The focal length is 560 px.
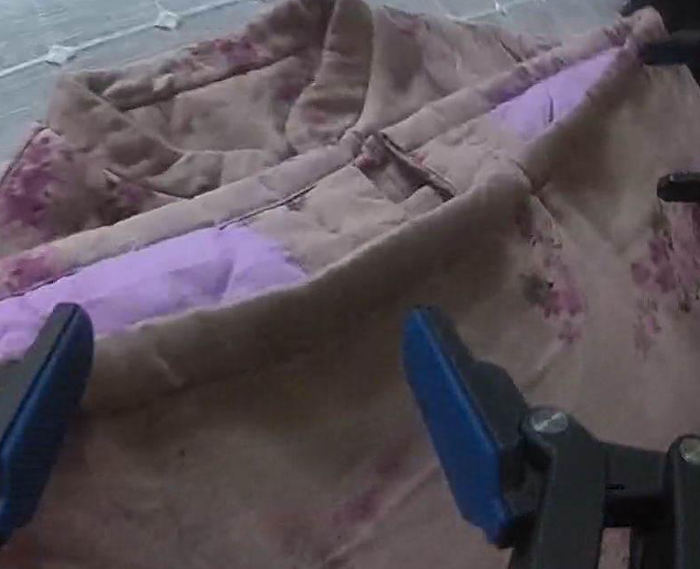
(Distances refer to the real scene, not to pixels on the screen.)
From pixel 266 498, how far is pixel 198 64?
21.9cm

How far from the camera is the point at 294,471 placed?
21.6 cm

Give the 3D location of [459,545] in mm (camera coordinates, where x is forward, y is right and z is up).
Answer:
(236, 55, -122)

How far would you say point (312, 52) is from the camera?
0.303 m

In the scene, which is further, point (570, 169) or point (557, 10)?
point (557, 10)

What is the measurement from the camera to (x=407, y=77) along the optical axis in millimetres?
318

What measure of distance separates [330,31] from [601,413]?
0.898 ft

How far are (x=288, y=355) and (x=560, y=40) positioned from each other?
39.9cm

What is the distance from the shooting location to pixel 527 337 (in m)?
0.276

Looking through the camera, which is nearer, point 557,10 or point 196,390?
point 196,390

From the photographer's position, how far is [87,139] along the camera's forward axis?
0.226 meters

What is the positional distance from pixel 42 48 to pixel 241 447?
0.789ft

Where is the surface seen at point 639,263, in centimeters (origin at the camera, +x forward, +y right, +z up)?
(33.5, 19.4, 0.5)

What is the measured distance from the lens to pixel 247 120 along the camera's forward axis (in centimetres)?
27.0

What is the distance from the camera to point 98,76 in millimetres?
248

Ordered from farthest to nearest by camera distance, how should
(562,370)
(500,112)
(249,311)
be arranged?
(500,112) > (562,370) > (249,311)

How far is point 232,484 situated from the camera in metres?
0.203

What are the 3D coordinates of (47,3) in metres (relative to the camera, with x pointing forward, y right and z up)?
(0.265, -0.180, 0.166)

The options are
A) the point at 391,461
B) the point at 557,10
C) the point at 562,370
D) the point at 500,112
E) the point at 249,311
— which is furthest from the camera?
the point at 557,10

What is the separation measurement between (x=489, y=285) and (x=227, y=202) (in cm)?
13.6

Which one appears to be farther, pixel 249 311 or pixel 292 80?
pixel 292 80

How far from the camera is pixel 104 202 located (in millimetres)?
223

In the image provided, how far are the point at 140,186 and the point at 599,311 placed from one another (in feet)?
0.851
